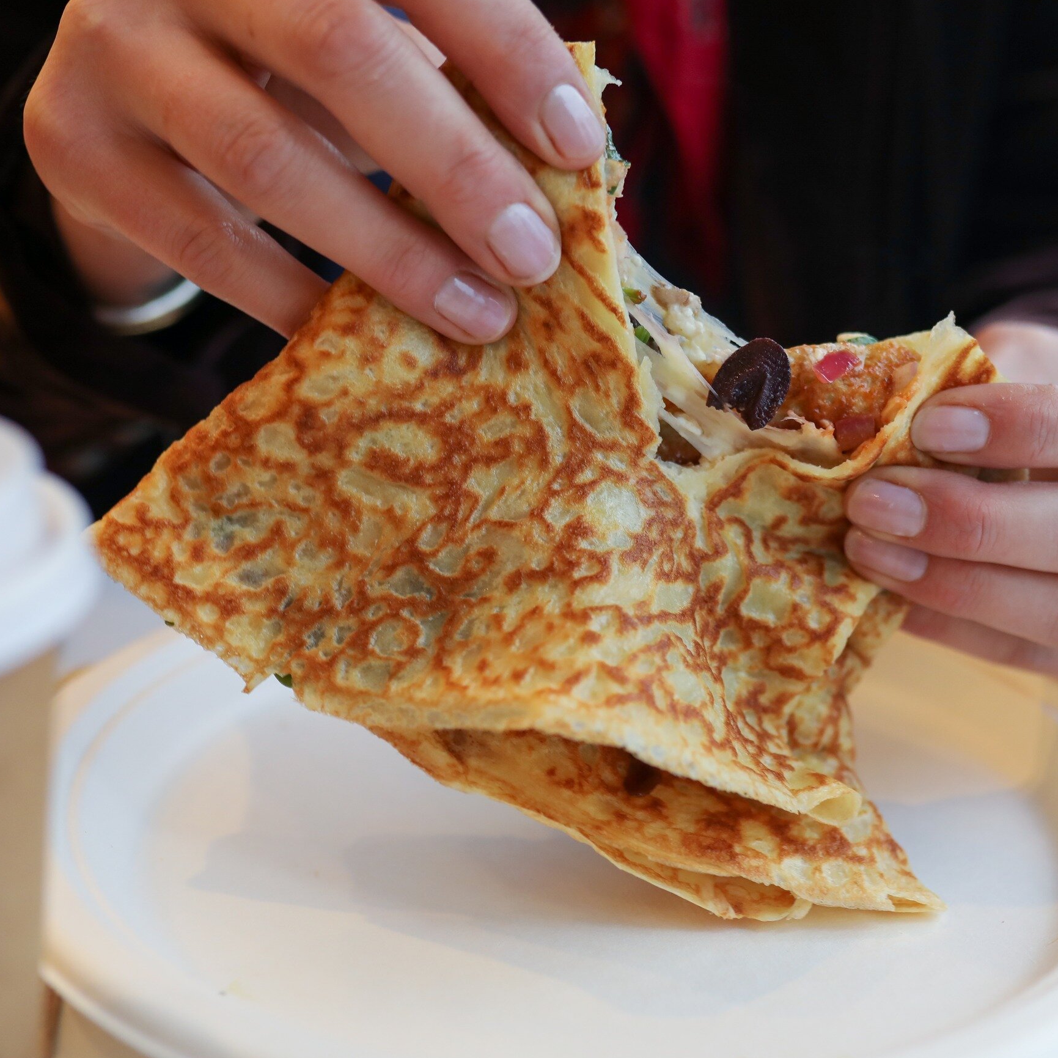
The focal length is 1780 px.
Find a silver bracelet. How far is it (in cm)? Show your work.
Location: (150, 312)
Edge pixels: (103, 325), (202, 290)
Apparent size = √((202 - 103)² + (325 - 290)²) = 105 px
Actual size ≈ 2.7 cm
Depth = focal length × actual size / apparent size = 1780 × 2.7 / 105 = 45.8 cm
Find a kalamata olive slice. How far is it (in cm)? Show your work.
Location: (753, 381)
Edge pixels: (734, 411), (777, 343)
Apparent size = √((777 - 734)² + (411 - 343)²) = 80 px
Actual size ≈ 1.4 cm
Depth = focal length × actual size / apparent size = 1780 × 1.4 / 80 = 31.1 cm
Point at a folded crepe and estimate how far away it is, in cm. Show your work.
Location: (565, 558)
Edge pixels: (214, 414), (934, 896)
Apparent size = √((934 - 214)² + (896 - 414)²) = 866 px
Actual size ≈ 14.6 cm
Depth = focal length × actual size / apparent size = 1780 × 14.6 / 866 = 30.0 cm
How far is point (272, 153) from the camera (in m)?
0.287
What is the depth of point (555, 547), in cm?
29.1
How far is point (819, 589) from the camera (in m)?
0.324
